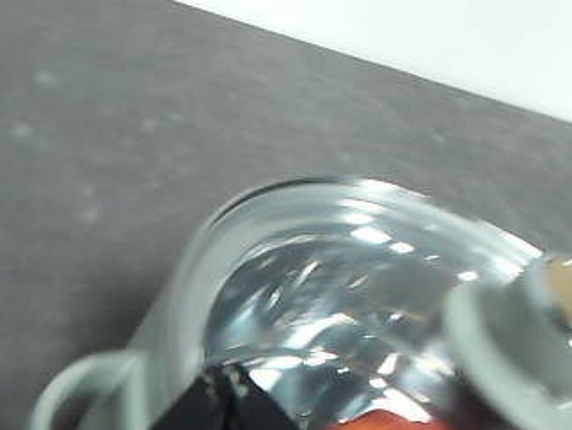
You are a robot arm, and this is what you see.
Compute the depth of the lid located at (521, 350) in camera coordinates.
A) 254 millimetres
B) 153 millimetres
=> A) 254 millimetres
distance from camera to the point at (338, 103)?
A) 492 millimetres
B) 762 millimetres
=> B) 762 millimetres
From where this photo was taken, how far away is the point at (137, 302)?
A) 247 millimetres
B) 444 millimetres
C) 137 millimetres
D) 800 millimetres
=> B) 444 millimetres
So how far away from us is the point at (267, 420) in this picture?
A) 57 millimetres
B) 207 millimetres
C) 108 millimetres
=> C) 108 millimetres
